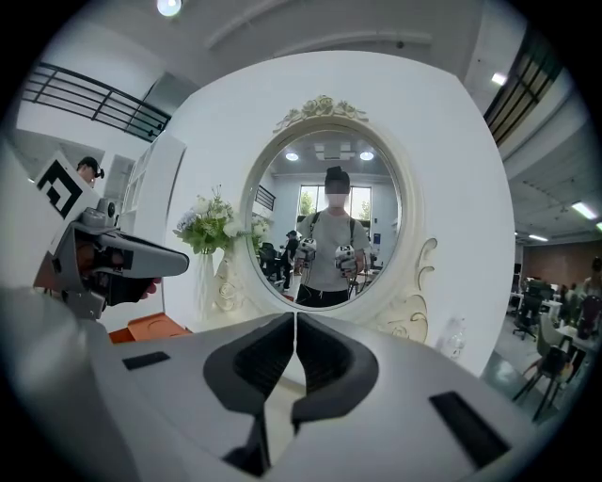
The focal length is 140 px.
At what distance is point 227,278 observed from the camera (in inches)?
17.50

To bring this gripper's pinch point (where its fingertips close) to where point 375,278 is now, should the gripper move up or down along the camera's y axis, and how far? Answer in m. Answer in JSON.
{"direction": "down", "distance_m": 0.031}

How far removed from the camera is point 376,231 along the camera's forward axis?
330 millimetres

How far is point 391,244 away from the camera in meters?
0.312

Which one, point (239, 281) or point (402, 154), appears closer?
point (402, 154)

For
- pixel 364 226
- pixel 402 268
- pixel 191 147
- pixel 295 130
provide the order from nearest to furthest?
pixel 402 268
pixel 364 226
pixel 295 130
pixel 191 147

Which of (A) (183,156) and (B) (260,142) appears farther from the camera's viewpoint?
(A) (183,156)

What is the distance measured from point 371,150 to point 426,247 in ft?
0.968

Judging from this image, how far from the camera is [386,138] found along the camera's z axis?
285mm

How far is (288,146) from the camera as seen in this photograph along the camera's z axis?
435 millimetres

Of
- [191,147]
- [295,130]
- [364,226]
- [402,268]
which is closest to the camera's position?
[402,268]

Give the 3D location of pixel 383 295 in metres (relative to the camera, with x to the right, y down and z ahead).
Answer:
(0.189, 0.112, 0.274)

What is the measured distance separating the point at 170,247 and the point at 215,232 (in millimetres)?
834

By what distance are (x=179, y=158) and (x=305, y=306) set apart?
4.760 feet

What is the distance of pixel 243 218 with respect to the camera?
1.448 feet

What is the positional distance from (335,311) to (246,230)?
1.166ft

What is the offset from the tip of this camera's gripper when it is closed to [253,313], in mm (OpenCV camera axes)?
(-127, 159, 298)

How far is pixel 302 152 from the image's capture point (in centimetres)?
42.2

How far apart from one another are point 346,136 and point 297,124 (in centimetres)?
16.2

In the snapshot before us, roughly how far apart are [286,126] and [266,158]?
0.126 meters

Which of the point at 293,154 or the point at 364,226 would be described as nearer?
the point at 364,226

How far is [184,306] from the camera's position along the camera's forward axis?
71.1cm

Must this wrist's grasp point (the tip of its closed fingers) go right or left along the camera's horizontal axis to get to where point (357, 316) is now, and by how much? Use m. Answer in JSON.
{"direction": "right", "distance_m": 0.146}

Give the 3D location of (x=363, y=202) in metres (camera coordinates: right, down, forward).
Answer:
(0.176, -0.110, 0.348)

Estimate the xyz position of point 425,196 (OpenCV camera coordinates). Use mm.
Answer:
(299, -112, 255)

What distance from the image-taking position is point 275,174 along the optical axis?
1.518 feet

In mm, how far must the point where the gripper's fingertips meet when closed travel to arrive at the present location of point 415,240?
311
